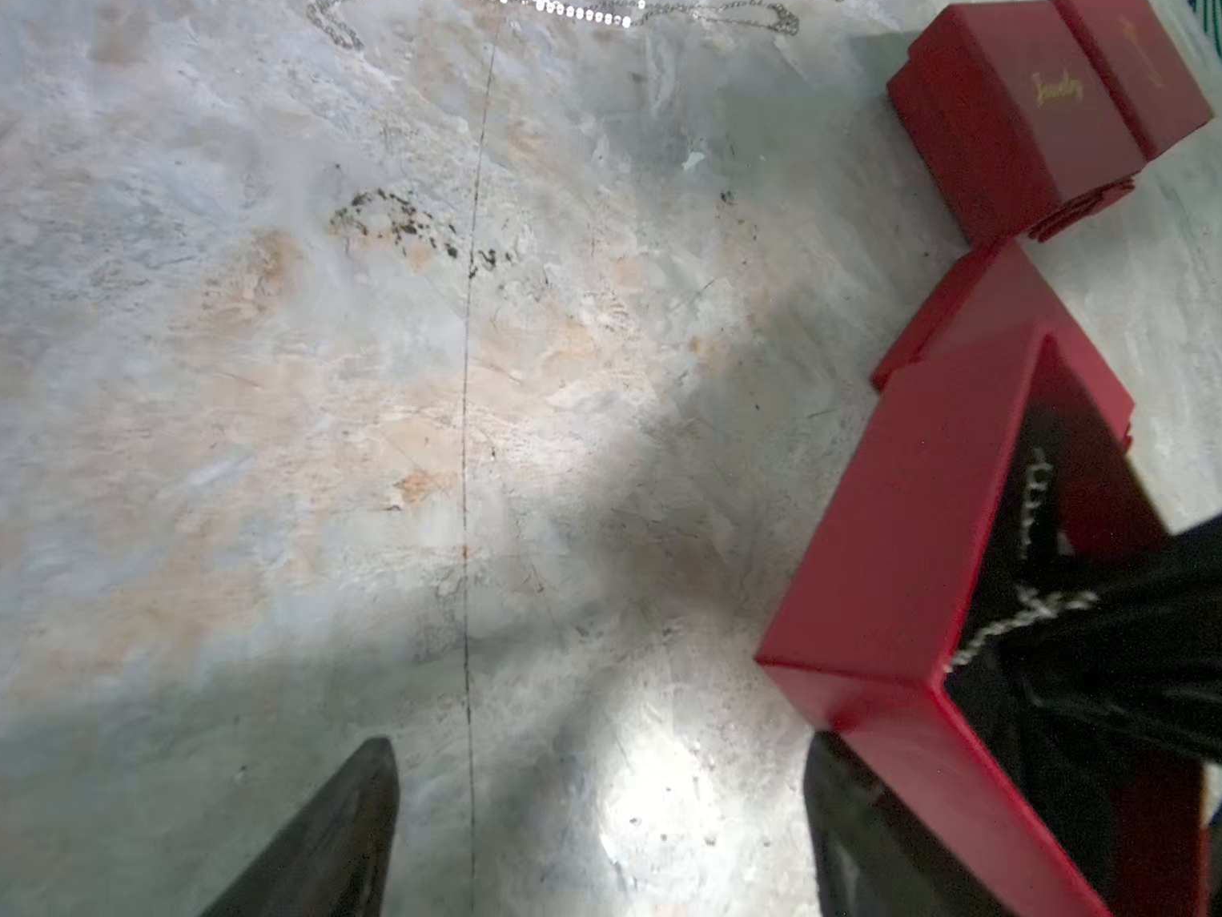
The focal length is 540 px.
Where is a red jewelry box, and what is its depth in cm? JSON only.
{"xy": [1002, 101], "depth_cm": 20.4}
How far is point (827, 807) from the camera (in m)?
0.09
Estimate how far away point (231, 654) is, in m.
0.11
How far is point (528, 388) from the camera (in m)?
0.14
